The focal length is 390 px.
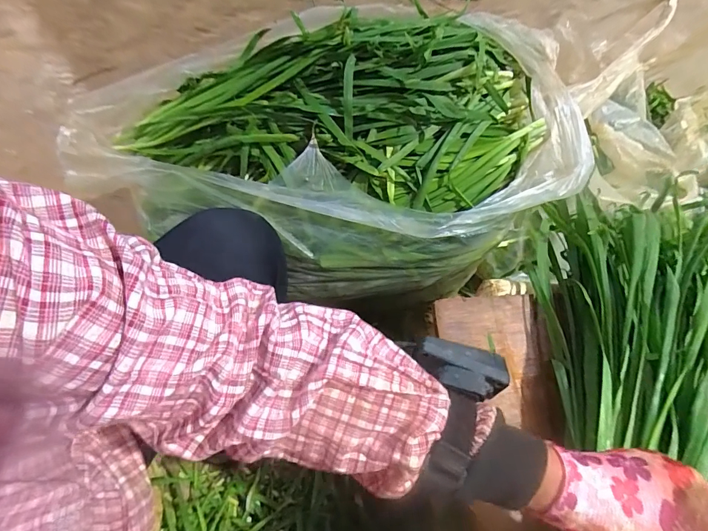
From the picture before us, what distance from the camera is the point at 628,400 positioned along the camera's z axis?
324mm

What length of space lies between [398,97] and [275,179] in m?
0.182

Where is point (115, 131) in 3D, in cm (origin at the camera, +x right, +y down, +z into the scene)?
(-34.9, -19.6, 56.2)

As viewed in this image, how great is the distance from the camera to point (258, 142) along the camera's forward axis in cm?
49.1

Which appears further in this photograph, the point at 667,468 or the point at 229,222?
the point at 229,222

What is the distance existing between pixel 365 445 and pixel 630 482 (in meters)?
0.164

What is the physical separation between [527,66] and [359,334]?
1.427 ft

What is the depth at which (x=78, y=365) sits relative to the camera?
0.180m

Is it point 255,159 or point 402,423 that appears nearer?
point 402,423

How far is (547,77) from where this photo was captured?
1.523 ft

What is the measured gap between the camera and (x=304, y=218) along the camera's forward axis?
0.470m

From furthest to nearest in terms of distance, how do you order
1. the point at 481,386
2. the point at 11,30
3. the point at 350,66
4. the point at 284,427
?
the point at 11,30 → the point at 350,66 → the point at 481,386 → the point at 284,427

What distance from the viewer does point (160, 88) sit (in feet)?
1.894

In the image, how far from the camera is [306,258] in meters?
0.485

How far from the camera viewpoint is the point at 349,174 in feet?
1.604

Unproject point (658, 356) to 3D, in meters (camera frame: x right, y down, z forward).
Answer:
(0.260, 0.077, 0.334)

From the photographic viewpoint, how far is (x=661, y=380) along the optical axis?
32.2 centimetres

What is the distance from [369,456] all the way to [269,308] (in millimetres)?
117

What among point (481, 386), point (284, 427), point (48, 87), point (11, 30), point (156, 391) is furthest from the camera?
point (11, 30)

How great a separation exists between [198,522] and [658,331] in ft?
2.238

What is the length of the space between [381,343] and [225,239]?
0.755ft

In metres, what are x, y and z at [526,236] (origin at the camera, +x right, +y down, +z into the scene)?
(0.346, -0.058, 0.775)
